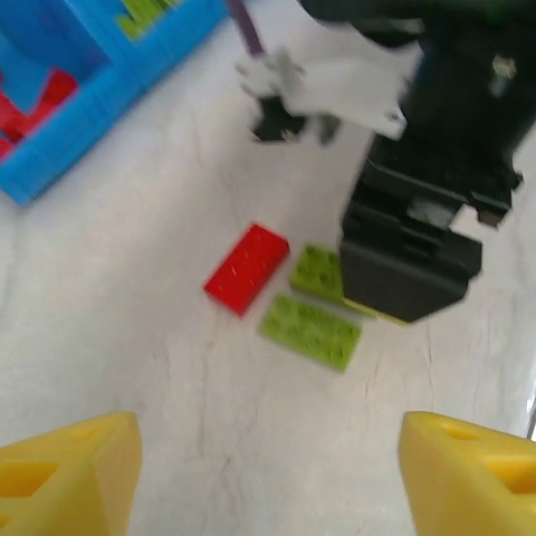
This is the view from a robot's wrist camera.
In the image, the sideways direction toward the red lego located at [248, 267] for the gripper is left.
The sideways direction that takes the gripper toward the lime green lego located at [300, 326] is right.
